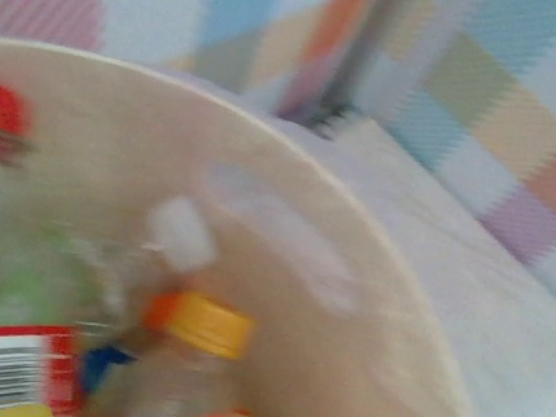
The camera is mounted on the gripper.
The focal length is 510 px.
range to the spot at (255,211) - 220 millimetres
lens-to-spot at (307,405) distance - 231 millimetres
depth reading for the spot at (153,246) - 226 millimetres
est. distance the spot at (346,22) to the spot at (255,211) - 433 millimetres
